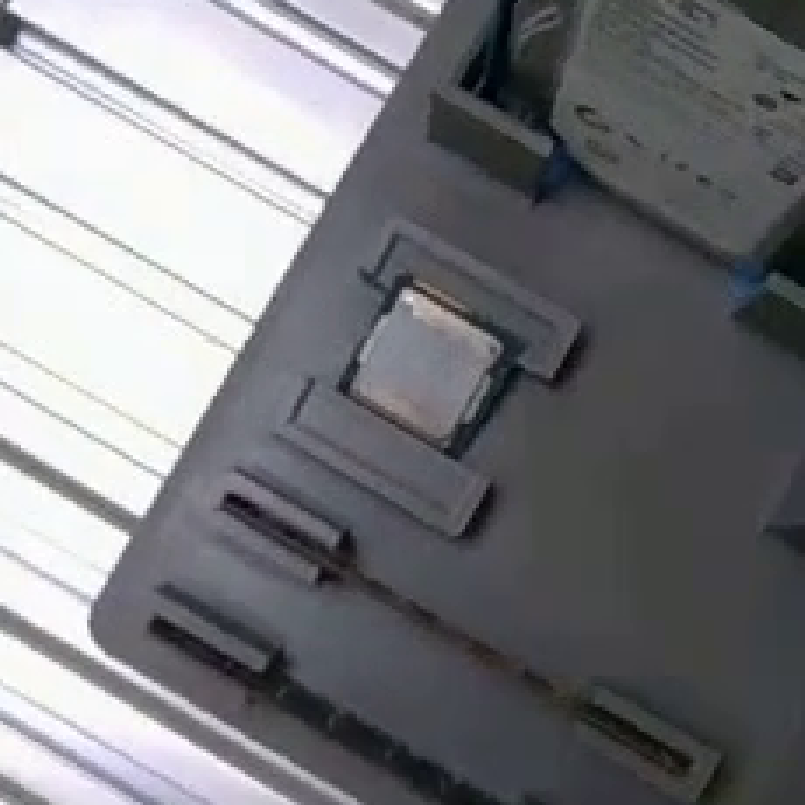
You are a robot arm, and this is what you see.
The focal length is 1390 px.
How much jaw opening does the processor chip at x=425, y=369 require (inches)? roughly 1.4 in
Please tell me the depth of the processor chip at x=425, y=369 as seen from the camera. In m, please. It's roughly 0.356 m from the lens.
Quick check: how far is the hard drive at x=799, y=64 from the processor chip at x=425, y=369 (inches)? About 5.2 in, straight-line.
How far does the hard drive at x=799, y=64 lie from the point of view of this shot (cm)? It's about 24.9 cm away.
